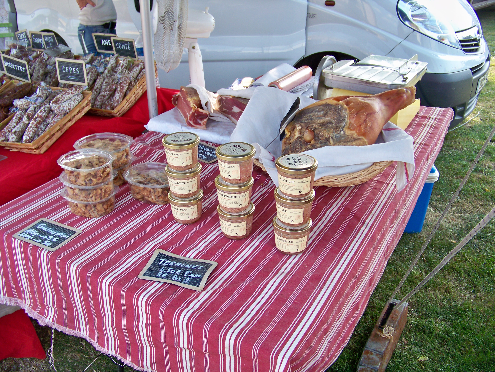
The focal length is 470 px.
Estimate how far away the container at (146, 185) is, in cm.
129.1
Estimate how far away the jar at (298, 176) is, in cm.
97.5
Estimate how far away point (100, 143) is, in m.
1.325
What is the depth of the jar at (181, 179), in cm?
114.2
